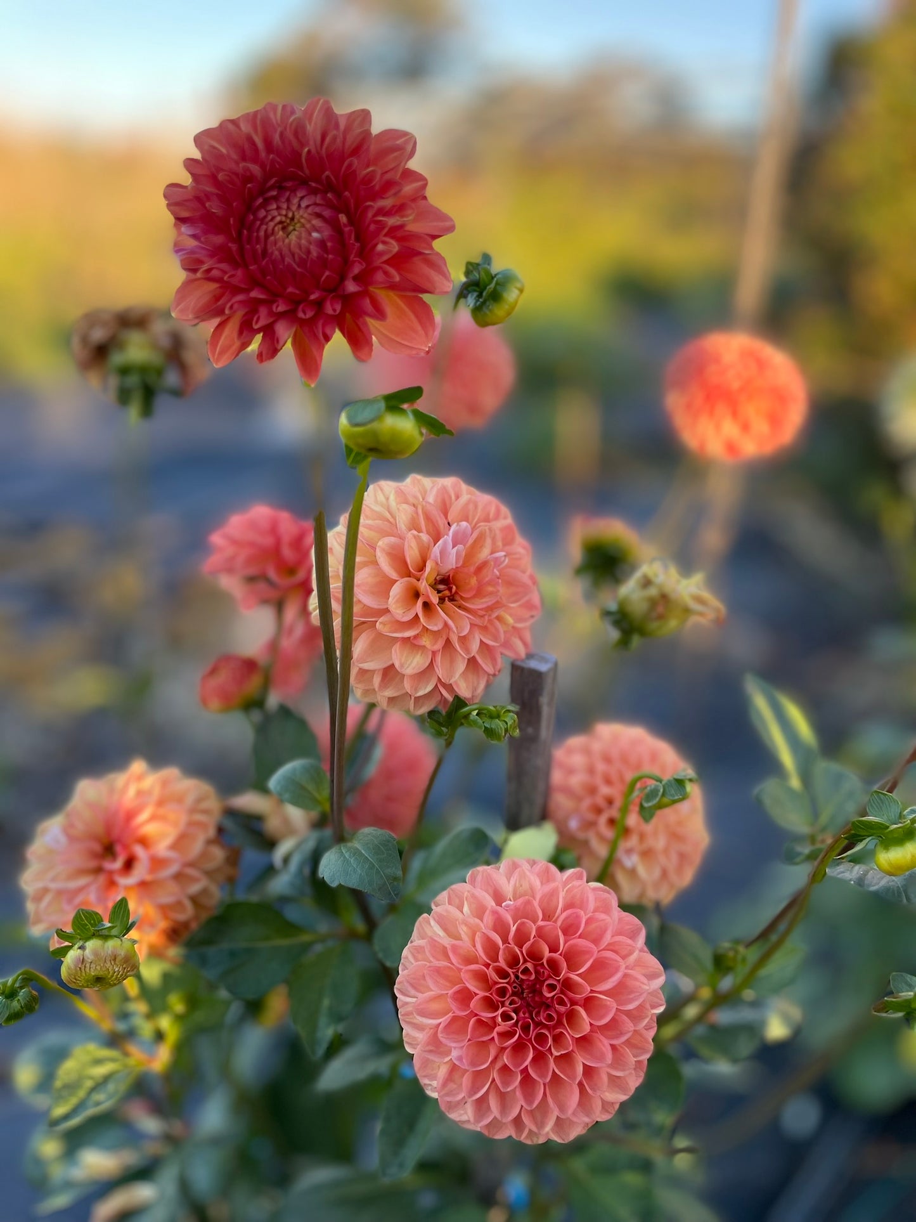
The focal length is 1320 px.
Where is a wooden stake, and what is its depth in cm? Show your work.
Position in the image: (532, 739)
Edge pixels: (523, 826), (539, 654)
Span in the image = sqrt((539 - 523)**2 + (826 - 654)**2) = 173 px
Physical span ~ 8.0 cm
Distance = focal length * physical span / span in the image = 1320 * 8.0 / 173 = 61.0 cm
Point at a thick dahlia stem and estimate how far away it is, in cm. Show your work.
Position in the image: (346, 661)
Edge pixels: (335, 834), (367, 460)
Span in the image = sqrt((367 - 335)**2 + (834 - 460)**2) = 375 px
Physical span ~ 14.0 cm
Distance = focal length * physical span / span in the image = 1320 * 14.0 / 375 = 49.3 cm
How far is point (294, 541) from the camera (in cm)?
61.1
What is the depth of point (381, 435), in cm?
44.4
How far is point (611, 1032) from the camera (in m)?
0.49
